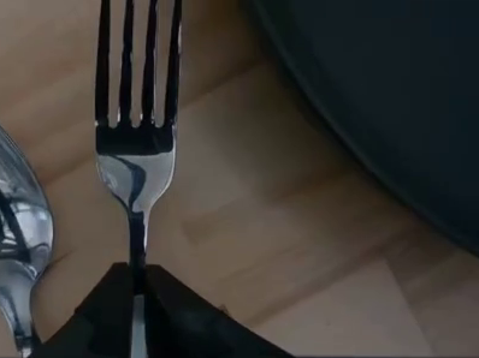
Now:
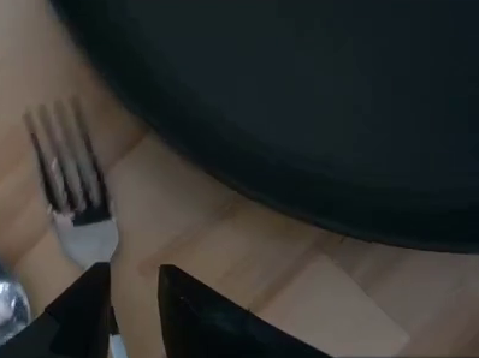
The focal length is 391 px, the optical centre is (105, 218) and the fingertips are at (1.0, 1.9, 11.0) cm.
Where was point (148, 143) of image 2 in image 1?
[250, 80]
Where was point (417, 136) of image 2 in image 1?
out of view
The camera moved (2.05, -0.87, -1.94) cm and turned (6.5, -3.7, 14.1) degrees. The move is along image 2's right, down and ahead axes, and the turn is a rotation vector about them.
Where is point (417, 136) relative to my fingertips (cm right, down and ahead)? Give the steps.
In image 1: out of view, so can't triangulate
Depth by eye ≈ 12.1 cm
Right of the camera ≈ 9.8 cm
Down from the camera ≈ -2.6 cm
Offset = (right, down, depth) - fingertips = (9.8, -2.6, 12.1) - (1.0, 1.9, 11.0) = (8.8, -4.5, 1.1) cm
Between the fingers? no
